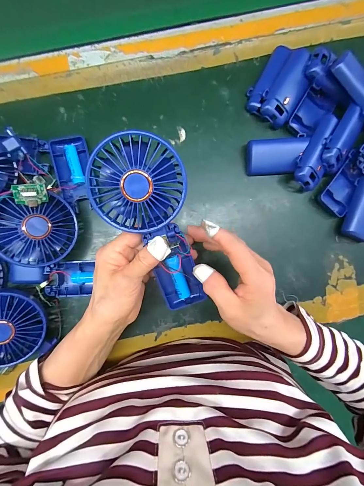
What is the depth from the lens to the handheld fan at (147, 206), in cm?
23.8
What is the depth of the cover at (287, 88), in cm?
31.2
